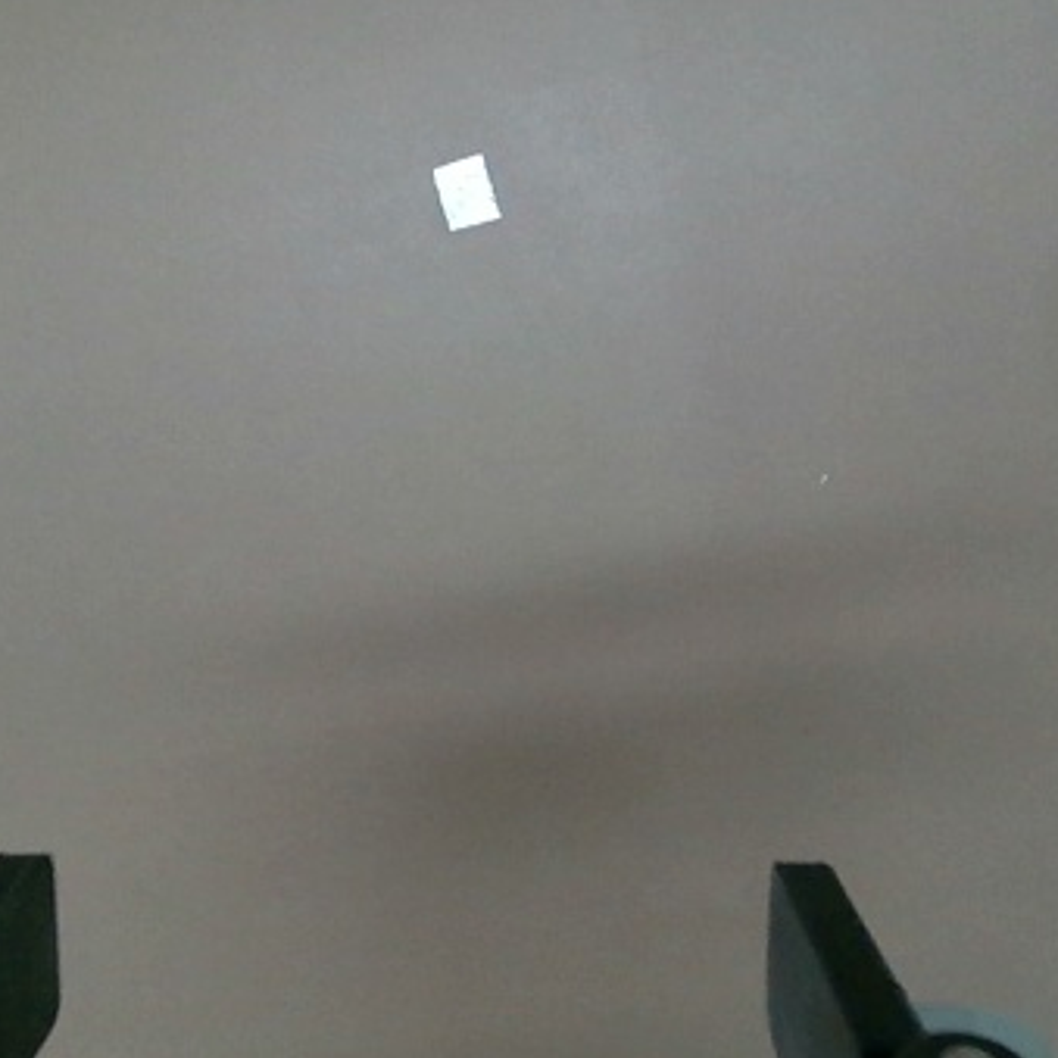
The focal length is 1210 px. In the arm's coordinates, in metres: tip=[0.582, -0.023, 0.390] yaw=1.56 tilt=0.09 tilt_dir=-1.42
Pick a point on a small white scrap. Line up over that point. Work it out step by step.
Small white scrap: at (466, 188)
Where the gripper would land: (546, 473)
Error right in the picture ≈ -0.035 m
Error up in the picture ≈ 0.132 m
Picture right, in the arm's axes = (cos(yaw), sin(yaw)) = (cos(1.56), sin(1.56)) = (0.011, 1.000)
Picture up, in the arm's axes = (-sin(yaw), cos(yaw)) = (-1.000, 0.011)
Move = error right × picture right + error up × picture up = -0.035 × (0.011, 1.000) + 0.132 × (-1.000, 0.011) = (-0.132, -0.034) m
Target = tip + move = (0.582, -0.023) + (-0.132, -0.034) = (0.450, -0.057) m
Distance to move = √((-0.132)² + (-0.034)²) = 0.136 m
Lined up to begin with (within 0.02 m)? 0.136 ≥ 0.02, so no
